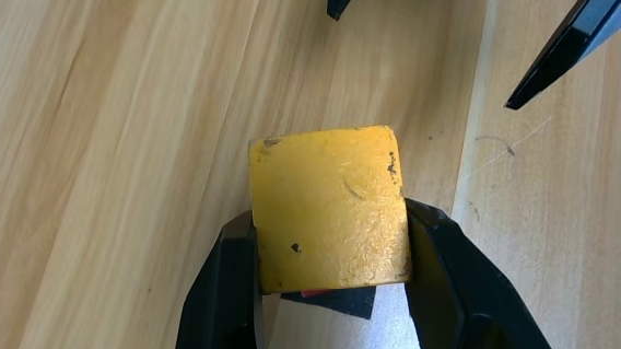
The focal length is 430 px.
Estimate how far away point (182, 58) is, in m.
0.264
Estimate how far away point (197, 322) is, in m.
0.084
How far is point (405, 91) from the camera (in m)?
0.247
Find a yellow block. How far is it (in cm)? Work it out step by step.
Position in the image: (328, 201)
Edge pixels: (322, 132), (336, 288)
Span in the image = √((336 − 322)² + (288 − 132)²) = 157 px
True span ≈ 4.1 cm
Depth = focal length × true span ÷ span in the image = 430 × 4.1 ÷ 157 = 11.2 cm
